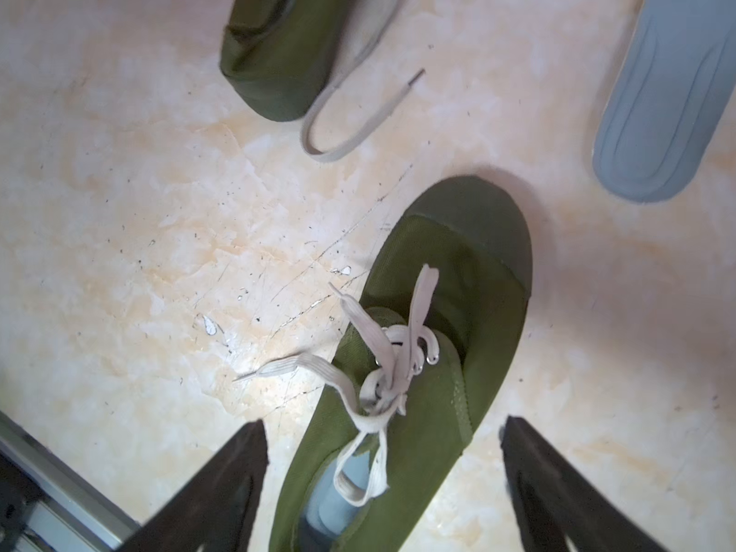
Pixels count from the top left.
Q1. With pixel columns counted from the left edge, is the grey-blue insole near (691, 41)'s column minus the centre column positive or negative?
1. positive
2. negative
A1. 1

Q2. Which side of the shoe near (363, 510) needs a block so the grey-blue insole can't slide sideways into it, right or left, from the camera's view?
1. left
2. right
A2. 2

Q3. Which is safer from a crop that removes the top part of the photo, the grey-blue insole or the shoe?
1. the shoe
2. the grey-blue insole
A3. 1

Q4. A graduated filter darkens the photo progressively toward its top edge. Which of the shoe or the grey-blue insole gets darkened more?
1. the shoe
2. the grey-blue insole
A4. 2

